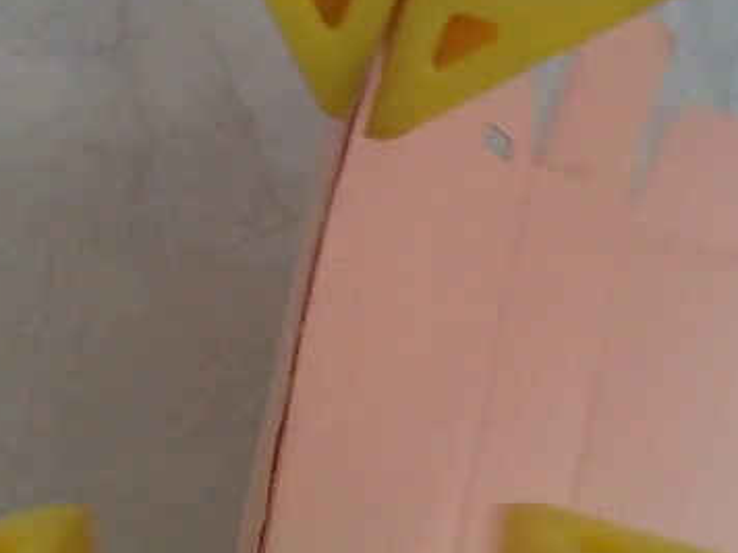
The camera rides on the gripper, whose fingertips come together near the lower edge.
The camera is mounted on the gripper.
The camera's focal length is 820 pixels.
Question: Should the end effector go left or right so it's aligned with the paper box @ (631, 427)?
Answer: right

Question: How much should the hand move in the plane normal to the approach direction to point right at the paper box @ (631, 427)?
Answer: right 111 mm / down 97 mm

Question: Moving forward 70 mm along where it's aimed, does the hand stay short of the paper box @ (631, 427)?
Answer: yes

